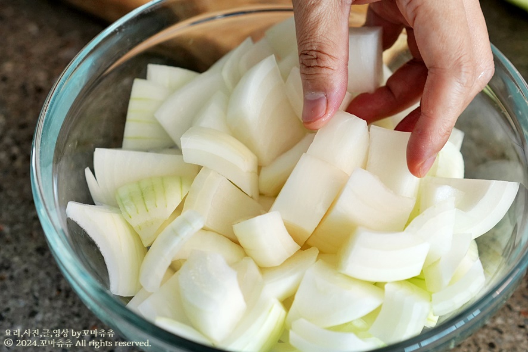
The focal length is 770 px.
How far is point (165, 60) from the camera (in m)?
0.46
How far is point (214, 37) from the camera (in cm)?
46.9
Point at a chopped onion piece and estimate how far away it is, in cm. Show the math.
Pixel: (332, 297)
Edges: (294, 298), (382, 296)
Size in the image = √((382 - 294)² + (298 - 296)²) = 88 px
True size ≈ 3.9 cm
Distance from the camera = focal length · true size / size in the image = 770 · 3.9 / 88 = 34.1 cm
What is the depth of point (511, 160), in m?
0.41
